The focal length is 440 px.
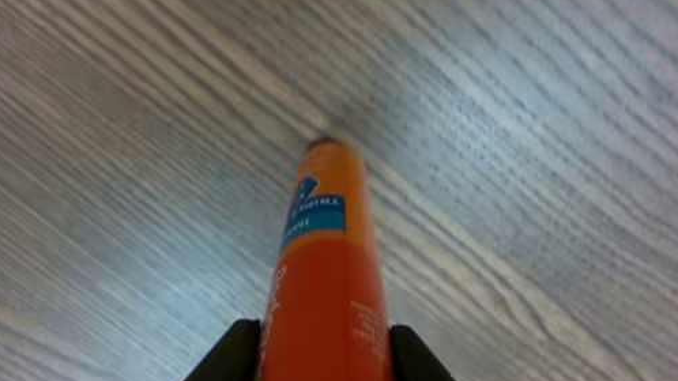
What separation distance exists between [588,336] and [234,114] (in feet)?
0.588

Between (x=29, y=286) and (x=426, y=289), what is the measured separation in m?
0.180

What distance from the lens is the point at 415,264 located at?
18.9cm

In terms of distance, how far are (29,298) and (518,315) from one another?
0.727 feet

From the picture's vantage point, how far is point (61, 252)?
0.627 ft

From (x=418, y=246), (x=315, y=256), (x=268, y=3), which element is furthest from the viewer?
(x=418, y=246)

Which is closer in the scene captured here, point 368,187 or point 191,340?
point 368,187

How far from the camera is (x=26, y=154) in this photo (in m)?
0.179

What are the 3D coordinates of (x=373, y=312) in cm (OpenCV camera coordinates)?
(0.7, 2.3, 8.5)

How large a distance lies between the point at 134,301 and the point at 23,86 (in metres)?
0.102

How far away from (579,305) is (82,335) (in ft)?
0.739

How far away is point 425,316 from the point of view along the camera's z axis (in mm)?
196

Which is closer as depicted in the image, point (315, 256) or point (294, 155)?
point (315, 256)

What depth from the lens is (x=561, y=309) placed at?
19.4 cm

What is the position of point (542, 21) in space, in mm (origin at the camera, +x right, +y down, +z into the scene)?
(73, -61, 162)

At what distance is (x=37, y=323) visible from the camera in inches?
7.93

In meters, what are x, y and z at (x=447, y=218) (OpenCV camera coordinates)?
(0.044, 0.011, 0.183)

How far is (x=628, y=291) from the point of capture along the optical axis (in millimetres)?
191

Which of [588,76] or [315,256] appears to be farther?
[588,76]

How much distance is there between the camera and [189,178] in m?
0.180

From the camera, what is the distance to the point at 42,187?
0.183m

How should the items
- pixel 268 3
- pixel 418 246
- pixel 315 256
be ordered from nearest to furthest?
1. pixel 315 256
2. pixel 268 3
3. pixel 418 246

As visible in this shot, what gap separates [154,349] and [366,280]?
0.156m
